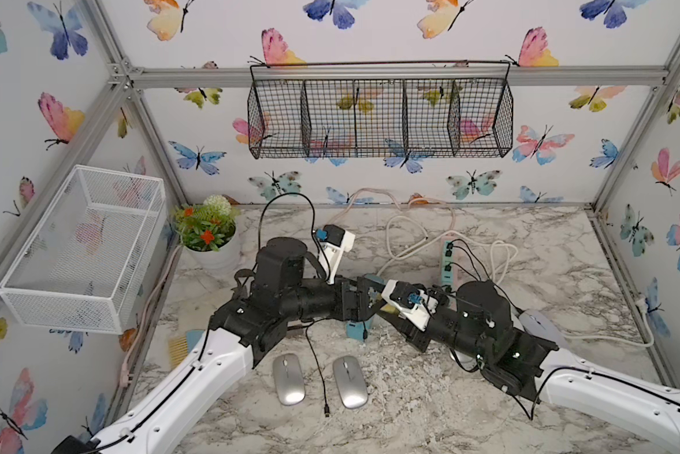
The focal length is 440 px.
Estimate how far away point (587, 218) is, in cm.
121.4
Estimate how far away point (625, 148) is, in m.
1.11
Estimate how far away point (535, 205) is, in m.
1.26
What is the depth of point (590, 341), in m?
0.97
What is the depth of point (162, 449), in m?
0.44
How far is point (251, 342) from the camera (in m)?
0.54
